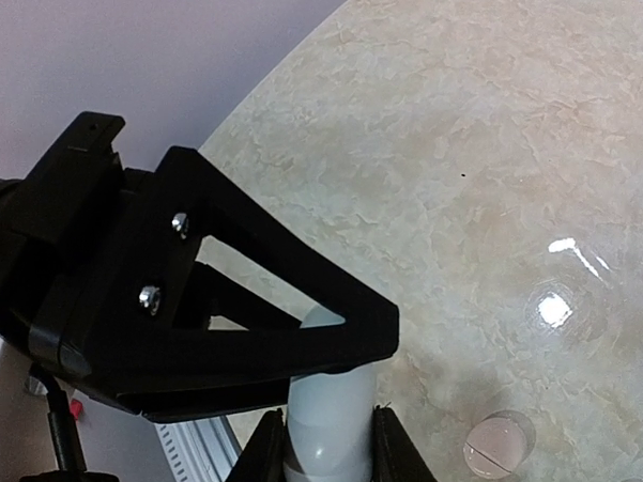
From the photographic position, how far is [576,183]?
0.26m

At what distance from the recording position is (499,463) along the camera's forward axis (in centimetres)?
21.4

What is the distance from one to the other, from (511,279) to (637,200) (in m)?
0.14

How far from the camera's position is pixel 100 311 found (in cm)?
6.1

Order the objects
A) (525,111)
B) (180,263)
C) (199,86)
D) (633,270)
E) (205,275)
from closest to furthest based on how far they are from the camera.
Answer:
(180,263), (205,275), (633,270), (525,111), (199,86)

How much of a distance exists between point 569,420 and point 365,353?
243 mm

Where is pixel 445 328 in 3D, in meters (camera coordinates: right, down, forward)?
(0.104, 0.074, 0.288)

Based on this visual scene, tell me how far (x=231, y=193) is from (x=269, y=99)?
0.45 metres

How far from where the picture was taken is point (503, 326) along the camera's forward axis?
0.26 m

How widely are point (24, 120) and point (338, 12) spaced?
509mm

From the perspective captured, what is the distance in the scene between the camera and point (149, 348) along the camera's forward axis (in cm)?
6.5

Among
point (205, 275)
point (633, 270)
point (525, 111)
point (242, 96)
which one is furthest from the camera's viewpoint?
point (242, 96)

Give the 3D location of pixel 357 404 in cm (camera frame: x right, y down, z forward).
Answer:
(0.9, 4.0, 8.3)

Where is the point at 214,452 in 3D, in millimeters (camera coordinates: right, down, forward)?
(-127, 250, 370)

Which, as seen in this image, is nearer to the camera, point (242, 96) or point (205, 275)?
point (205, 275)

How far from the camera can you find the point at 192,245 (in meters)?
0.09

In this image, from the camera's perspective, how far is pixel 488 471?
8.52 inches

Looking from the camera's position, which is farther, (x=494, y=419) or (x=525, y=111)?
(x=525, y=111)

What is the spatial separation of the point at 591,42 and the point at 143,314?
0.45 meters

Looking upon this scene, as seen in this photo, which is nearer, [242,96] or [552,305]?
[552,305]

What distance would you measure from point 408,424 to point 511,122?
292mm

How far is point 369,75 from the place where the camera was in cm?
41.3

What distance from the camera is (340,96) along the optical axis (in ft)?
1.40
